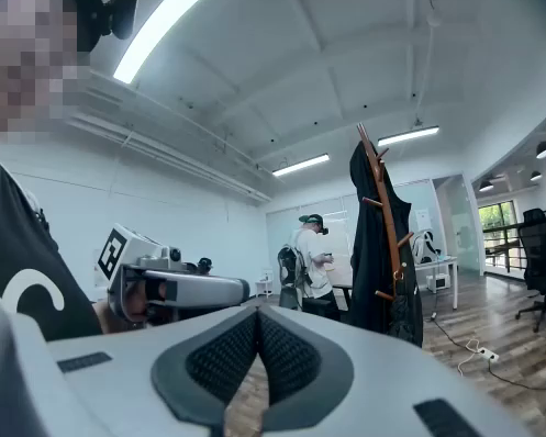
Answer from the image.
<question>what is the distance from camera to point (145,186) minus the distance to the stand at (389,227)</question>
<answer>roughly 1.70m</answer>
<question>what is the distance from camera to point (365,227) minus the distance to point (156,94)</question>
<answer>roughly -1.34m</answer>
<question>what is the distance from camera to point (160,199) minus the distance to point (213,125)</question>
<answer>roughly -0.50m</answer>
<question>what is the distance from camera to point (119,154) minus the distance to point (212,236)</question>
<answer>roughly -1.39m</answer>
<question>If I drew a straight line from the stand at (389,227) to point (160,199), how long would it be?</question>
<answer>roughly 3.10m</answer>
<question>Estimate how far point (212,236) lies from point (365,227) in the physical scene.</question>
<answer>roughly 3.16m</answer>
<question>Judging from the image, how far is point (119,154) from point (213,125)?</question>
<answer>roughly 1.83m</answer>
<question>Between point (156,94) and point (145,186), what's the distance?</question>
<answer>roughly 1.56m</answer>
